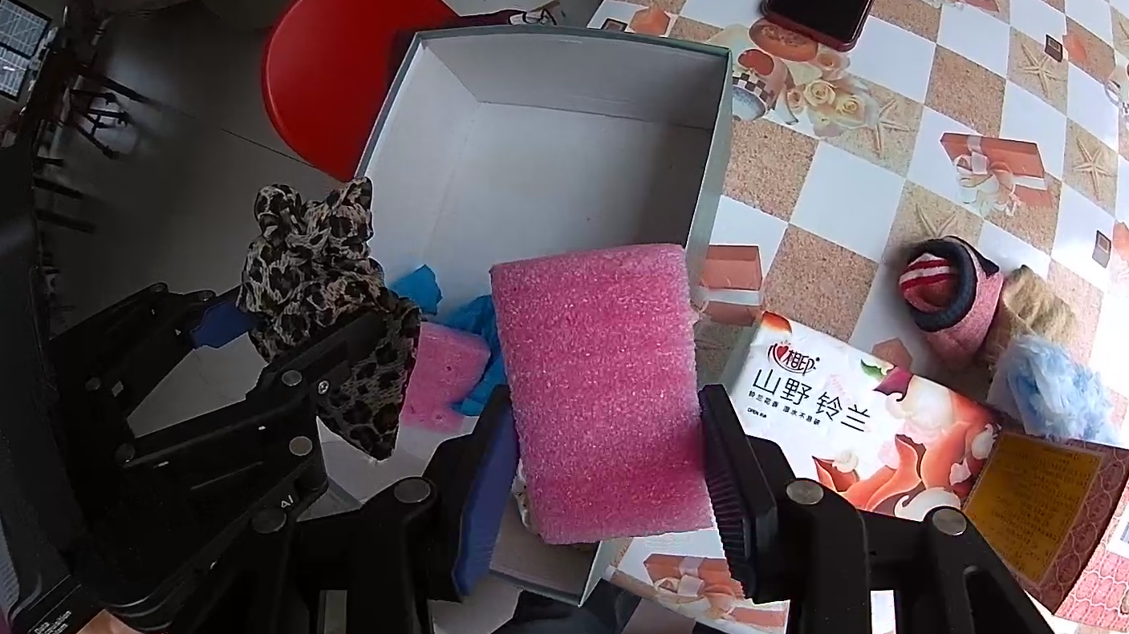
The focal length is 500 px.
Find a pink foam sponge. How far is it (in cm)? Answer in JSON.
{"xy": [601, 388], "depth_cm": 10.7}
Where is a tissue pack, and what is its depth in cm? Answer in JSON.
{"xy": [846, 428], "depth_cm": 21.5}
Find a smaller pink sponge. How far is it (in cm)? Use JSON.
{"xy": [444, 376], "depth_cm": 29.5}
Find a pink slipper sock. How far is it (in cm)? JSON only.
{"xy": [954, 292], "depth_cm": 23.4}
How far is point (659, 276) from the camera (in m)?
0.107
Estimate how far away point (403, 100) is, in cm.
28.8
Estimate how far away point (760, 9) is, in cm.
33.3
